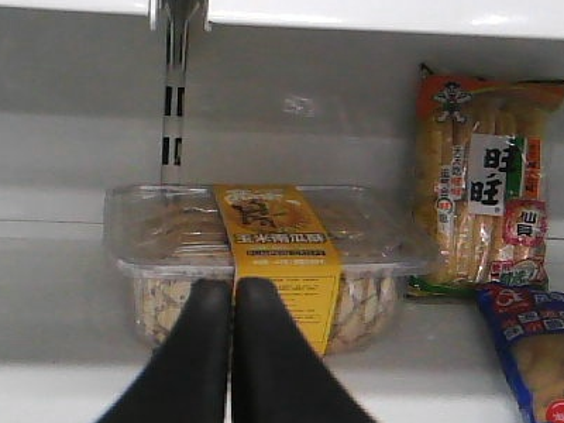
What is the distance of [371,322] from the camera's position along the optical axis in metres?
0.523

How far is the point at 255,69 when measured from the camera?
0.632 m

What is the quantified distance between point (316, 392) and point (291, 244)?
40.5cm

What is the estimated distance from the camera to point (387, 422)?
0.474 meters

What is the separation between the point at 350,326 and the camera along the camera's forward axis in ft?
1.682

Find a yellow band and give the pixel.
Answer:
(271, 262)

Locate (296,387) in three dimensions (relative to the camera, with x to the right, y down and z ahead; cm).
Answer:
(0.2, 2.1, 8.5)

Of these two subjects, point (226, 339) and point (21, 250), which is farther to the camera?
point (21, 250)

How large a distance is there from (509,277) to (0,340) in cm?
42.2

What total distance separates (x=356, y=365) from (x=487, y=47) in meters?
0.320

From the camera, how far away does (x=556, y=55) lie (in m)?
0.661

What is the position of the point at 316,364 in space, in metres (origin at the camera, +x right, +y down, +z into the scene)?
(0.004, 0.019, 0.091)

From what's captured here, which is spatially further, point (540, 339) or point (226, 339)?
point (540, 339)

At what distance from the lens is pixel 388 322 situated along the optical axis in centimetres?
53.2

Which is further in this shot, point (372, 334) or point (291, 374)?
point (372, 334)

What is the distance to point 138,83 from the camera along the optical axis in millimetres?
626

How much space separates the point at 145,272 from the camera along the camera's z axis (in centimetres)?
46.2

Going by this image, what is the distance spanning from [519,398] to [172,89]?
0.376 meters
